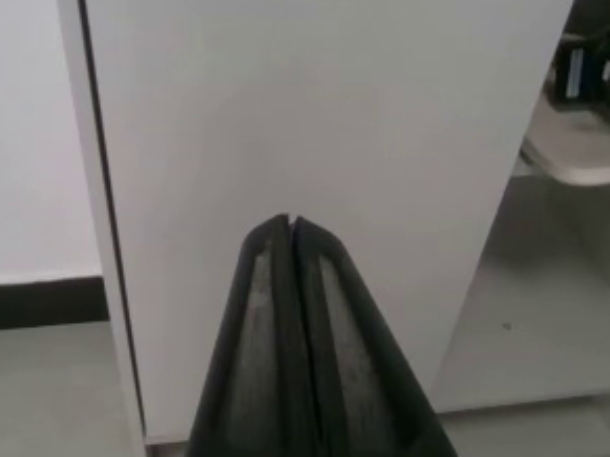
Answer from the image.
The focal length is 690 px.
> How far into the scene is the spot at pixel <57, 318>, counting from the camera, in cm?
58.3 cm
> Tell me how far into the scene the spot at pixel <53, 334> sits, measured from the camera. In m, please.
0.579 m
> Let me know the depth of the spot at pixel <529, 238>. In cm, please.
58.5 cm
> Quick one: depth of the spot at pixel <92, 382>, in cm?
55.6 cm
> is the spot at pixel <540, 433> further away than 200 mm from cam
Yes
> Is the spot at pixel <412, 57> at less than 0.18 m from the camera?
No
